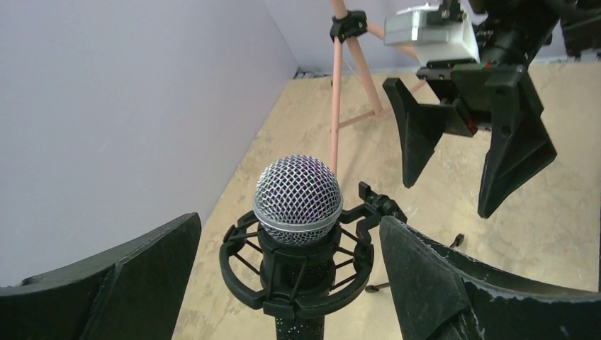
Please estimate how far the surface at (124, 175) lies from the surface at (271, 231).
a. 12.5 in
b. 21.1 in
b.
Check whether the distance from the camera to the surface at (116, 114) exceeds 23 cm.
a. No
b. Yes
b.
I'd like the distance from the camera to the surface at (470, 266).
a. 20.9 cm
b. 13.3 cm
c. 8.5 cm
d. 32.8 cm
c.
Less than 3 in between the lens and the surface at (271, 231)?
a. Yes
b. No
b.
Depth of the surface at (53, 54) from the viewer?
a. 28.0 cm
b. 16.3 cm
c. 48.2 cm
c.
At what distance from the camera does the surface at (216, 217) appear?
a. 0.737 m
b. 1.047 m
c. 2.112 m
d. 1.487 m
a.
